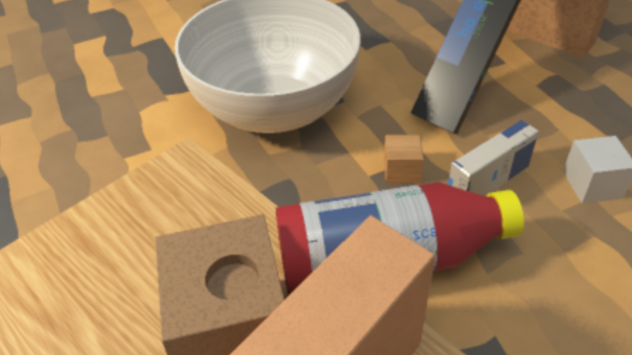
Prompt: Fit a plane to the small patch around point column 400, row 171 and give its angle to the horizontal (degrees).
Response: about 90°

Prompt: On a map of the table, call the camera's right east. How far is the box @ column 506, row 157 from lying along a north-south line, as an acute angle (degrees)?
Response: about 56°

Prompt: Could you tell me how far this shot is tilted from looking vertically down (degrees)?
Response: about 43°

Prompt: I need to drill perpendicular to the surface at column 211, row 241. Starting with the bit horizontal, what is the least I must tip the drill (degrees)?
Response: about 90°

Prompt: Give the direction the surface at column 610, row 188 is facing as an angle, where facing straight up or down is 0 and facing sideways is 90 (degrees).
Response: about 90°

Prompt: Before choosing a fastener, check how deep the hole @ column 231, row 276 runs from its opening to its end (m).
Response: about 0.009 m

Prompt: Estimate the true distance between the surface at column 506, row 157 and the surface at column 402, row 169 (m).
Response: about 0.074 m

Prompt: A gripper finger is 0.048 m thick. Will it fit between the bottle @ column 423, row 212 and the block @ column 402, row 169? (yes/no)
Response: no

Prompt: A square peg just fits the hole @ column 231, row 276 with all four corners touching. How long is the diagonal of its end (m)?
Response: about 0.028 m

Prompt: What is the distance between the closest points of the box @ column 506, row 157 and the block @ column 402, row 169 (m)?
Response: about 0.022 m

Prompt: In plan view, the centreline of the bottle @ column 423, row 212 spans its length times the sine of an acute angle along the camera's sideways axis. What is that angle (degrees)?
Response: about 82°

